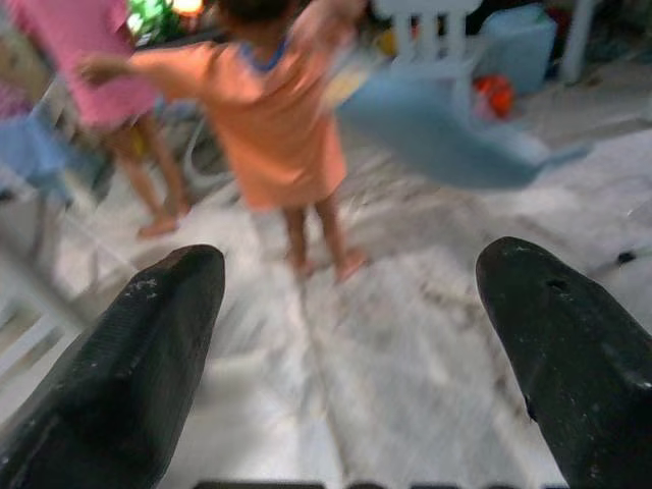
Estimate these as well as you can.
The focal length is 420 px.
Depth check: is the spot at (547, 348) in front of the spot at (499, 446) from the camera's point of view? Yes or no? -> yes
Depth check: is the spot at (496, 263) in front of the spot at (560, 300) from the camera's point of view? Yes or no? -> no
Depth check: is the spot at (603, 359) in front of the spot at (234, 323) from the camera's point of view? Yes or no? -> yes
